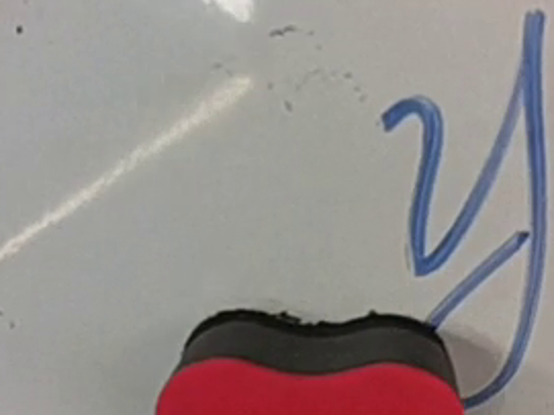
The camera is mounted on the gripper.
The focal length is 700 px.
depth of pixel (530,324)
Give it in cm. 9.3 centimeters
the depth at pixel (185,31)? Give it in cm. 8.3 centimeters
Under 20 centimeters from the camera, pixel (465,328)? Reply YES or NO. YES
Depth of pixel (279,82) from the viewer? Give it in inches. 3.3 inches
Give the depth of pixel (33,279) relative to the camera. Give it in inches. 3.8 inches
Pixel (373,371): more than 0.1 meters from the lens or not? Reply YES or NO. NO
